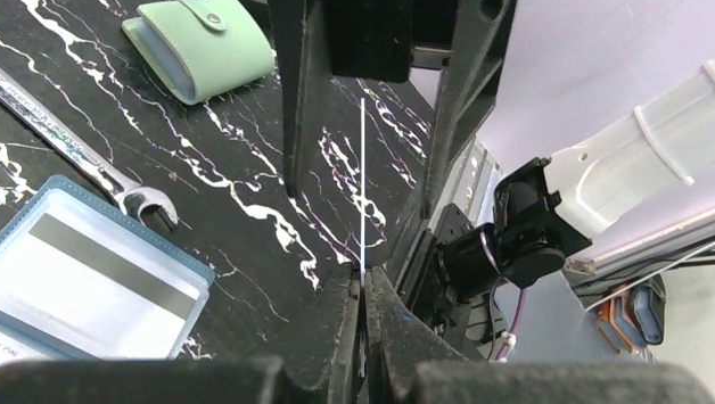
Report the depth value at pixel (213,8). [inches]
Around 15.4 inches.

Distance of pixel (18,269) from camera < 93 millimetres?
nope

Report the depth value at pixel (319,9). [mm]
It's roughly 201 millimetres from the lens.

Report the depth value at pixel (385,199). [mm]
That's 496 millimetres.

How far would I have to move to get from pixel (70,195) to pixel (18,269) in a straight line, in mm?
I'd say 49 millimetres.

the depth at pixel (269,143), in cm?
41.1 centimetres.

